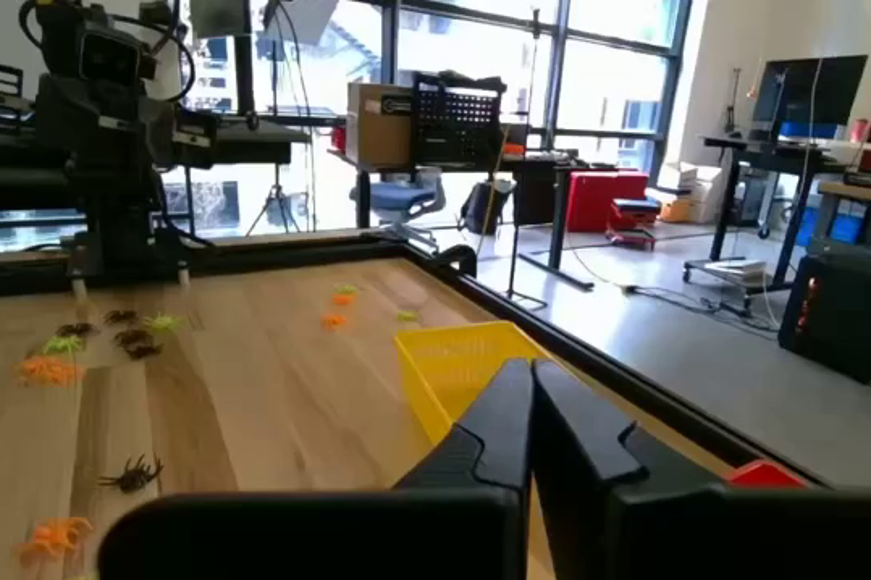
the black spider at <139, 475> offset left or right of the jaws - 23.5 cm to the left
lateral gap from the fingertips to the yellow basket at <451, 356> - 4.1 cm to the left
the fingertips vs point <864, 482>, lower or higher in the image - higher
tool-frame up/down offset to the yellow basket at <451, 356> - 15.8 cm down
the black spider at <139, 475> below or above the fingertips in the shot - below
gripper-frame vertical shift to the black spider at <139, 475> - 17.4 cm down
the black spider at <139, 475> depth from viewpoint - 33.5 cm
